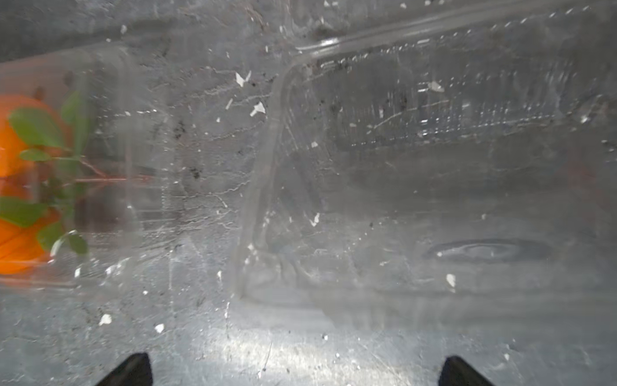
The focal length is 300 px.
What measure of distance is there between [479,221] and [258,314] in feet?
0.478

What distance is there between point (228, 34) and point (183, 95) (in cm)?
5.1

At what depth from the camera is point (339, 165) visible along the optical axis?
18.6cm

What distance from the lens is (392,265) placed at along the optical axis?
178mm

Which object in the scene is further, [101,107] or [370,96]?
[101,107]

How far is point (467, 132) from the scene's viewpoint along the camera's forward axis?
0.557 ft

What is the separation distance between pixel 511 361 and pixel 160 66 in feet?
0.933

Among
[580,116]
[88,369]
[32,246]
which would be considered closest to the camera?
[580,116]

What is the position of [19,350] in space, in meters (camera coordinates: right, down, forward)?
(-0.251, 0.128, 0.244)

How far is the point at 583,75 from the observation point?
158mm

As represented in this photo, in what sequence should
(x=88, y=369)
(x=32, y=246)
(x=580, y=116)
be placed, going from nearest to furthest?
1. (x=580, y=116)
2. (x=32, y=246)
3. (x=88, y=369)

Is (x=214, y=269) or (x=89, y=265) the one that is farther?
(x=89, y=265)

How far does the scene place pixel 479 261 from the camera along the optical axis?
16.7 cm

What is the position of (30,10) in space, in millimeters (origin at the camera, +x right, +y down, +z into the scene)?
(-236, -144, 245)

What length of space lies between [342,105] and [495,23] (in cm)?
9.1

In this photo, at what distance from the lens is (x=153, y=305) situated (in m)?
0.214

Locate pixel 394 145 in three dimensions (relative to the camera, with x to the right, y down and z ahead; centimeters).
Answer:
(5.1, -2.6, 17.8)

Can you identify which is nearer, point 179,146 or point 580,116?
point 580,116

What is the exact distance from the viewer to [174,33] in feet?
0.700

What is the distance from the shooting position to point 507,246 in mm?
164

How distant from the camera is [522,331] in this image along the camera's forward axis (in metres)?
0.162

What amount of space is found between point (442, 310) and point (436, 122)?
10.1 centimetres

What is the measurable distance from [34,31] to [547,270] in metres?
0.403
